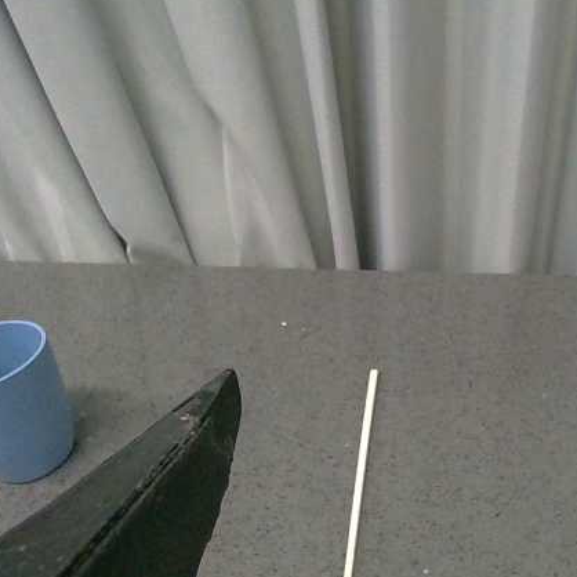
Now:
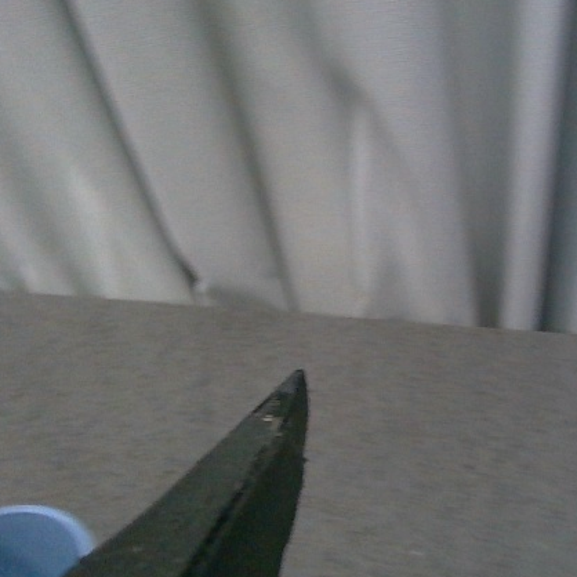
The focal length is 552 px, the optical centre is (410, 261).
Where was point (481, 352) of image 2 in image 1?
[319, 285]
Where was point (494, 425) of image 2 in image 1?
[314, 323]
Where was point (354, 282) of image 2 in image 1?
[233, 242]
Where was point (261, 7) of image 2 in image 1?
[153, 66]
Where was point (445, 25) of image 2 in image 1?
[265, 75]
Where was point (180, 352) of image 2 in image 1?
[115, 293]
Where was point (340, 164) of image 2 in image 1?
[213, 162]
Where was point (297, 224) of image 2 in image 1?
[192, 204]
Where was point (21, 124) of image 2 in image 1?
[1, 143]
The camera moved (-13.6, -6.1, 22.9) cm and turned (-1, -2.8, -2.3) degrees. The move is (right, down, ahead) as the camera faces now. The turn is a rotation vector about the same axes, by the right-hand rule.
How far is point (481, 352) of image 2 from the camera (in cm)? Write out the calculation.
In image 1: (319, 285)
Lens distortion: small
Corrected for the turn = (319, 285) rotated by (1, 2.8, 2.3) degrees = (346, 272)
Shift in x = 346 - 481 = -135 px
Pixels from centre = 346 - 410 = -64 px
Depth = (focal length × move right - pixels from centre × move ahead) / shift = (552 × (-13.6) - (-64) × 22.9) / (-135) = (-7507.2 - (-1465.6)) / (-135) = -6041.6 / (-135) = 44.8 cm
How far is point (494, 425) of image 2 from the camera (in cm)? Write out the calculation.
In image 1: (314, 323)
Lens distortion: small
Corrected for the turn = (314, 323) rotated by (1, 2.8, 2.3) degrees = (340, 310)
Shift in x = 340 - 494 = -154 px
Pixels from centre = 340 - 410 = -70 px
Depth = (focal length × move right - pixels from centre × move ahead) / shift = (552 × (-13.6) - (-70) × 22.9) / (-154) = (-7507.2 - (-1603)) / (-154) = -5904.2 / (-154) = 38.3 cm
